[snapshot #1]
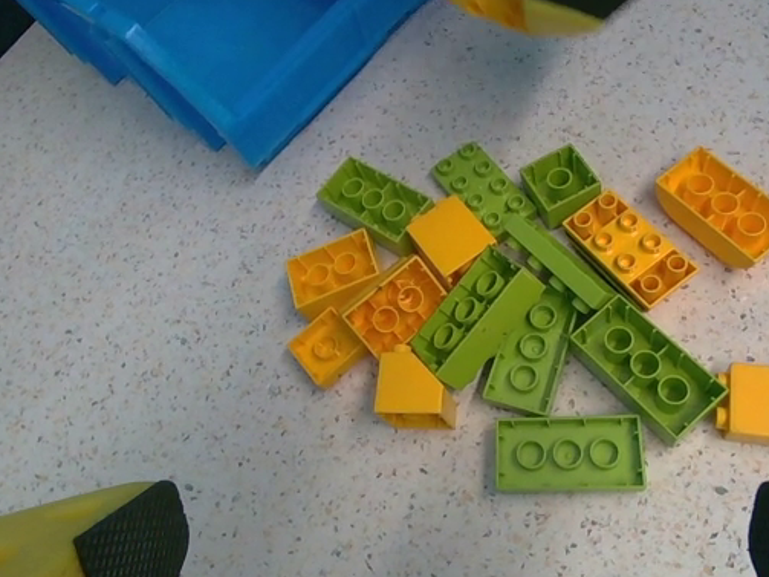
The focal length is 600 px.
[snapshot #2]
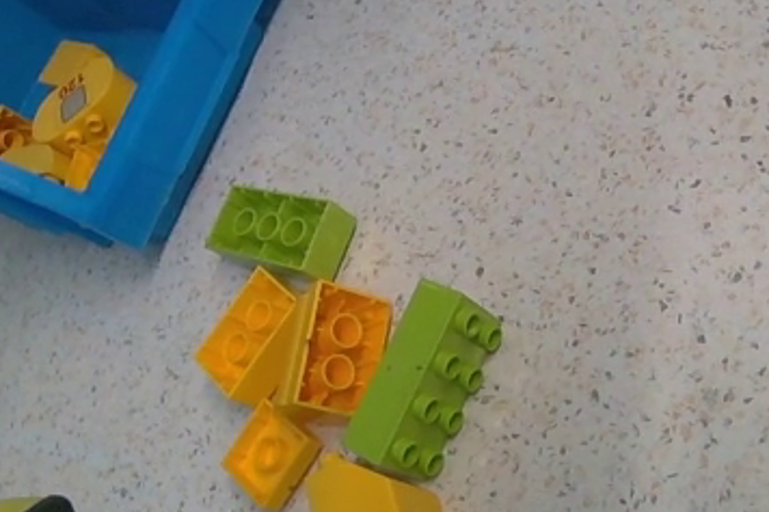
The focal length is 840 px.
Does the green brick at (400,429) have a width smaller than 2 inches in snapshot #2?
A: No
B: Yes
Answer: B: Yes
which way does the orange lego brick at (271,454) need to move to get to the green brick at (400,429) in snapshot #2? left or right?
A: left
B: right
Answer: B: right
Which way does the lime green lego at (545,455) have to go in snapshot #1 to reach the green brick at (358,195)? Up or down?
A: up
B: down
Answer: A: up
